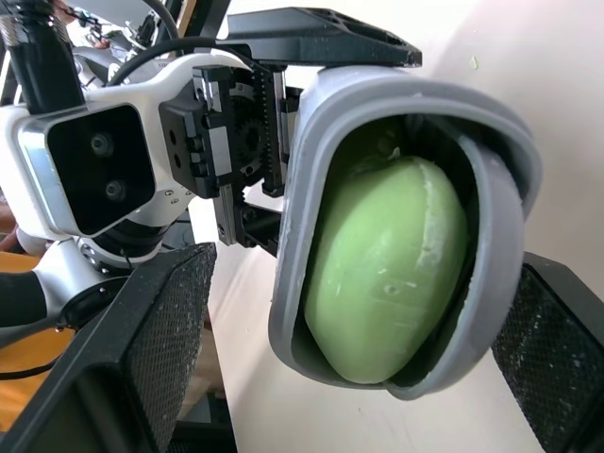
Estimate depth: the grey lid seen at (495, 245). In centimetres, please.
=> 5.5 cm
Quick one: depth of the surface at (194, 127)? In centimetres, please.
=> 12.9 cm
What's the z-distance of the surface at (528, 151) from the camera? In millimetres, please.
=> 60 mm
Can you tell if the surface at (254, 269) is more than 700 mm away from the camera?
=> no
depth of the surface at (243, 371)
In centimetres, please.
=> 28.6 cm
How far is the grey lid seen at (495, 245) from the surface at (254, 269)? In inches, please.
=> 10.5 in
